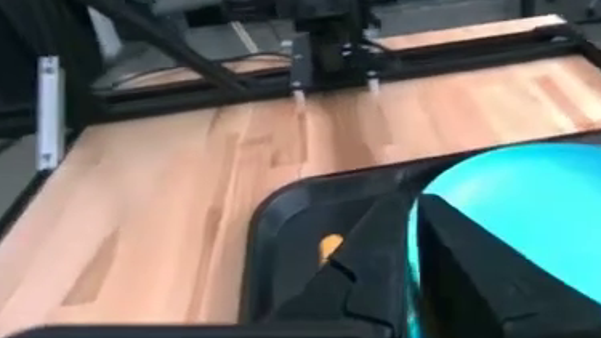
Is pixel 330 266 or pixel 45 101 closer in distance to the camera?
pixel 330 266

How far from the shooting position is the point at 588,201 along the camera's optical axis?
1.437 feet

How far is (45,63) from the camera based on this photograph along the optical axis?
71.4 cm

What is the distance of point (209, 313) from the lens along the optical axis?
436mm

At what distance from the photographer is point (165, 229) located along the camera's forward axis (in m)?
0.54

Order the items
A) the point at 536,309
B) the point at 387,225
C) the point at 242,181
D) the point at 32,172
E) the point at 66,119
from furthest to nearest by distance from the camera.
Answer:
1. the point at 66,119
2. the point at 32,172
3. the point at 242,181
4. the point at 387,225
5. the point at 536,309

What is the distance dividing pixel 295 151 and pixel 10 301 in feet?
1.01

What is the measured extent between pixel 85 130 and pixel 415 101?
0.46 metres

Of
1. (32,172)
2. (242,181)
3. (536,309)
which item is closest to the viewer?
(536,309)

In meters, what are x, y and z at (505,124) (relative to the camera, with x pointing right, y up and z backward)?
(0.244, 0.053, -0.590)

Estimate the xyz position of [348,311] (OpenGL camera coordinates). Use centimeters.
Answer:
(0.6, -1.6, -6.1)

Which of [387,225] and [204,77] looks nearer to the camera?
[387,225]

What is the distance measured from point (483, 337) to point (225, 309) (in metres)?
0.39

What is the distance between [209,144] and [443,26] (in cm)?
289.0

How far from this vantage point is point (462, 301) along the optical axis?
7.1cm

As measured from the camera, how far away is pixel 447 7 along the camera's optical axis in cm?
349.7

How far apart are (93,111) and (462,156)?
0.52m

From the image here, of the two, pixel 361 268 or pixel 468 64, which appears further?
pixel 468 64

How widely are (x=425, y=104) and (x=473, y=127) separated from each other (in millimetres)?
84

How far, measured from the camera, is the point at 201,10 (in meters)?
1.04

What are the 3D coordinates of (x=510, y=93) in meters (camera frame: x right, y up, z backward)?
(0.275, 0.098, -0.646)

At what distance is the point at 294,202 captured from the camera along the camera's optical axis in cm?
51.6

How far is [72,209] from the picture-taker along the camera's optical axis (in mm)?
600
